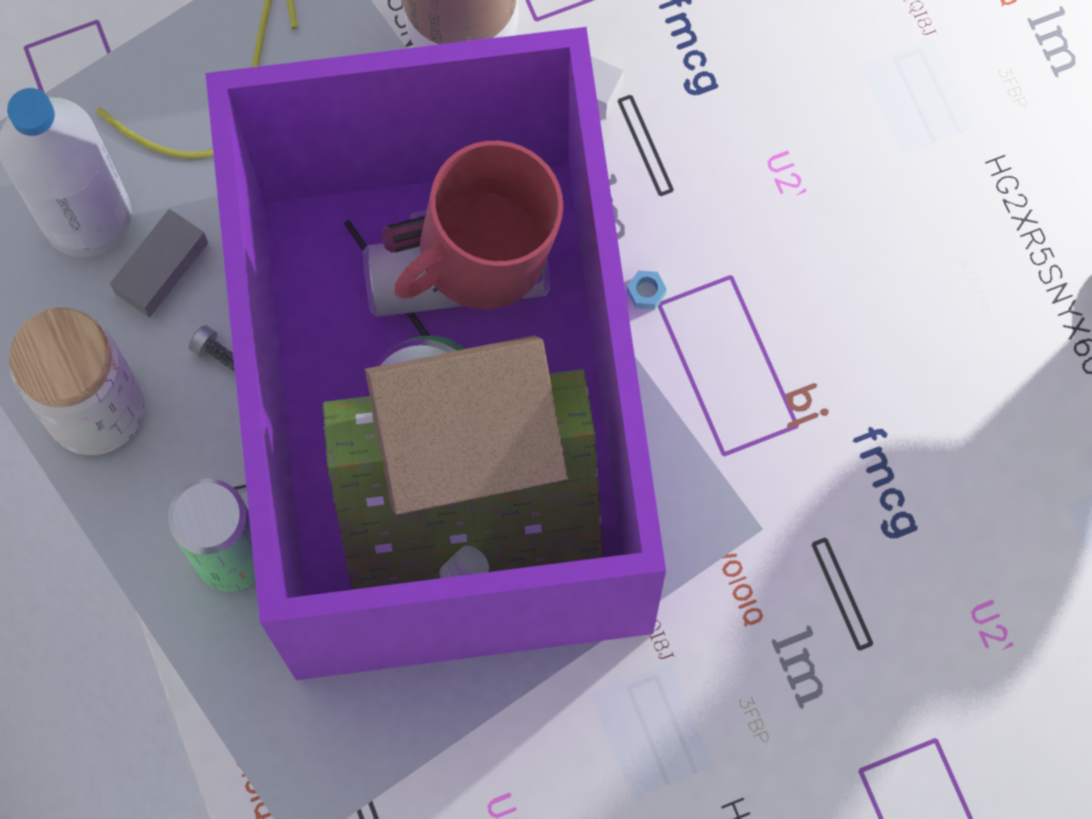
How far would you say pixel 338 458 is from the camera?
1.62 metres

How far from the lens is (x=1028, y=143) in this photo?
186.8 cm

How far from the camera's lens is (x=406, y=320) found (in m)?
1.83

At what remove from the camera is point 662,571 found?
5.098 feet

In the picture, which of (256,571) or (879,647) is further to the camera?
(879,647)

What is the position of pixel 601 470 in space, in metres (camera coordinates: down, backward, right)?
(0.045, -1.796, 0.041)

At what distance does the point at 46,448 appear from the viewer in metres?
1.81

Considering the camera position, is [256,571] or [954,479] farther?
[954,479]

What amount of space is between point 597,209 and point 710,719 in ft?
1.27

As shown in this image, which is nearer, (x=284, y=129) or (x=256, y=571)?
(x=256, y=571)

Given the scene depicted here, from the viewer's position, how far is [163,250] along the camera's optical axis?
1.82m

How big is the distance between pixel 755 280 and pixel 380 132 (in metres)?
0.31

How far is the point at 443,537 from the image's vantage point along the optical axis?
5.524ft

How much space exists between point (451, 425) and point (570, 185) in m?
0.33

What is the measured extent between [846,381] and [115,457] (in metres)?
0.55

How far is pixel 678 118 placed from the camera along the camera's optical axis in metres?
1.88

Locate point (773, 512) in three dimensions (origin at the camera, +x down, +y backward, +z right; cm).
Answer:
(7.6, -179.0, 16.7)
